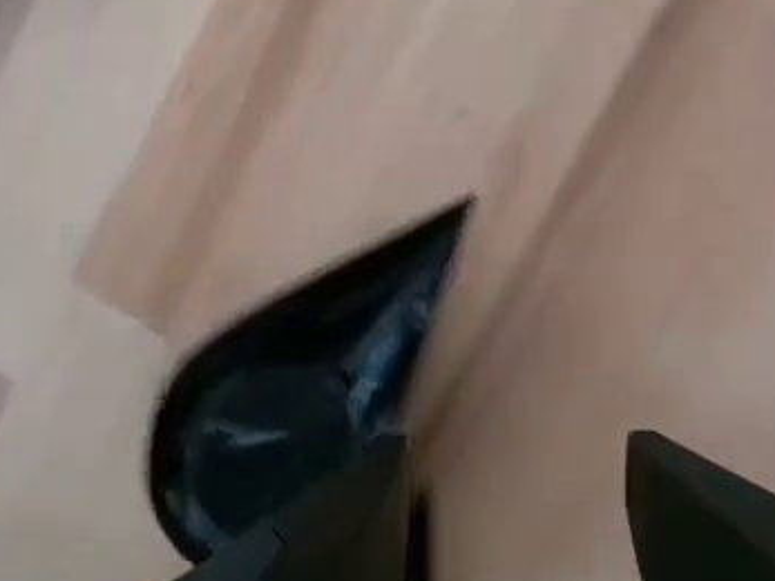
Query: Where is the glossy black teardrop-shaped mini plate at pixel (284,394) left-right relative to the gripper fingers, and how far, in centimeters? Digits only. Use signs: + is right.
Result: -4.6
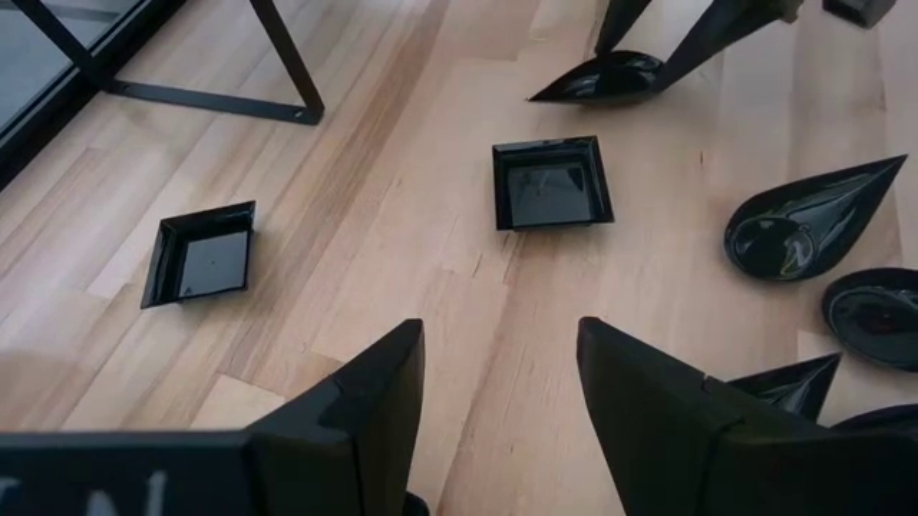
Query: Where is the rounded mini plate at pixel (871,298) left-right relative to the gripper fingers, and how far, in centimeters? Digits only. Positive means right.
Result: 17.9
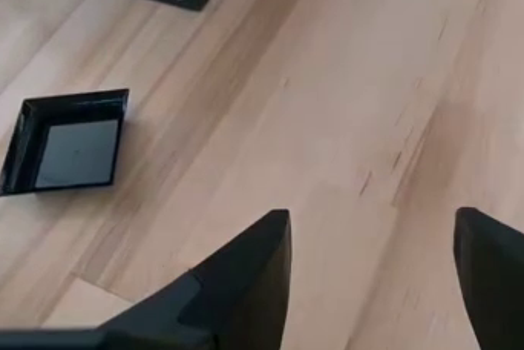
Query: Where is the small square plate at pixel (63,146) left-right relative to the gripper fingers, and how far, in centimeters? Digits only. Use signs: + is right.
Result: -16.2
